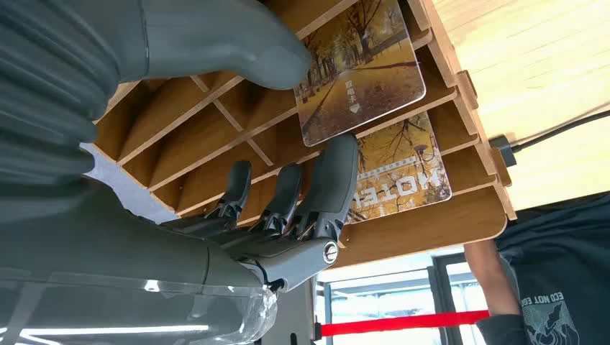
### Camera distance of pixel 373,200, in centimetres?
14.5 centimetres from the camera.

